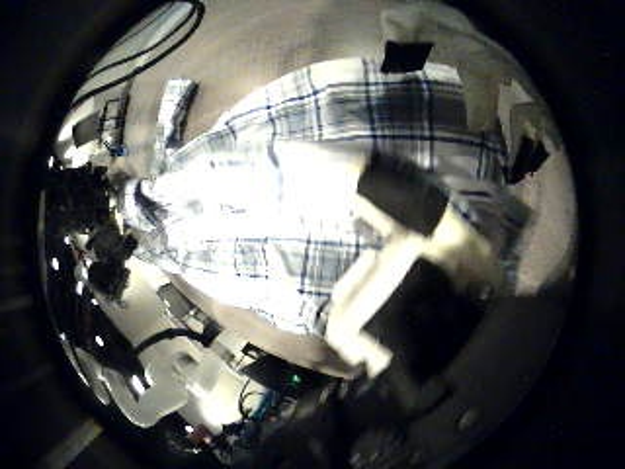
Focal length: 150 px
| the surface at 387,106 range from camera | 2.5 inches |
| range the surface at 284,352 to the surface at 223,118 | 15.4 inches |
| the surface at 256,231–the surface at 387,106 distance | 5.1 inches |
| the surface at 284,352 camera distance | 10.0 inches |
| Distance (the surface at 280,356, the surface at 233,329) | 5.5 inches |
